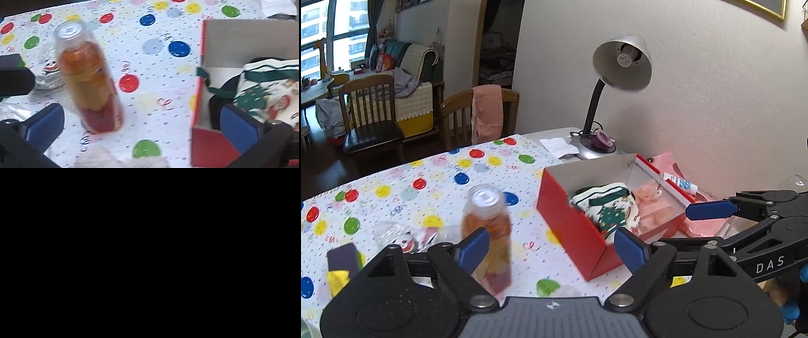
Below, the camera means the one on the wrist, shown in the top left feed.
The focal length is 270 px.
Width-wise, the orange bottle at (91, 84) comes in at 2.4 inches.
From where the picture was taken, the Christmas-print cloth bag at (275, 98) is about 12.2 inches away.
